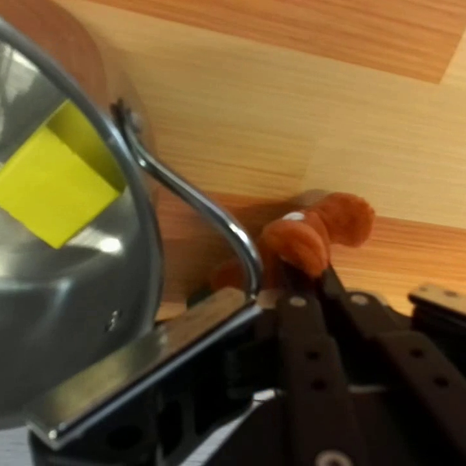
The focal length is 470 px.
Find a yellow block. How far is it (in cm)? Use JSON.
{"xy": [53, 188], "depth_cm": 15.8}
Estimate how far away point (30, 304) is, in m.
0.19
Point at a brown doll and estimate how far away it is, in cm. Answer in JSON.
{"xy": [299, 246], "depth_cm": 15.4}
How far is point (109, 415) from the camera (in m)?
0.09
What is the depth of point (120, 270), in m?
0.19
